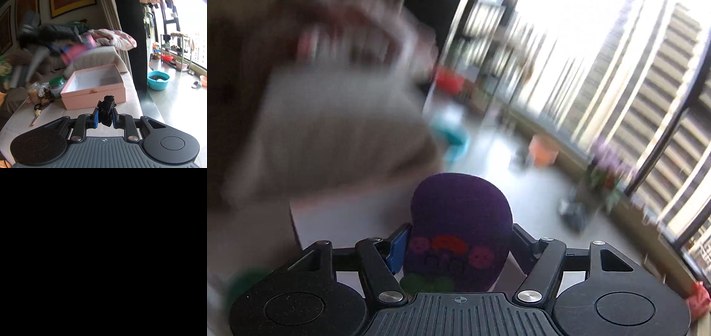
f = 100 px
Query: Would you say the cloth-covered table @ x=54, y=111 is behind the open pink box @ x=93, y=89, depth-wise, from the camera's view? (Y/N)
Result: Y
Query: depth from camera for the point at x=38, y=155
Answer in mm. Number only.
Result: 33
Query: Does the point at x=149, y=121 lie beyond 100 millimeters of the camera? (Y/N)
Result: N
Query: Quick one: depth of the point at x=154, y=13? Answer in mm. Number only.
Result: 2358
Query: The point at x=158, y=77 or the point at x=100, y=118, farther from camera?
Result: point at x=158, y=77
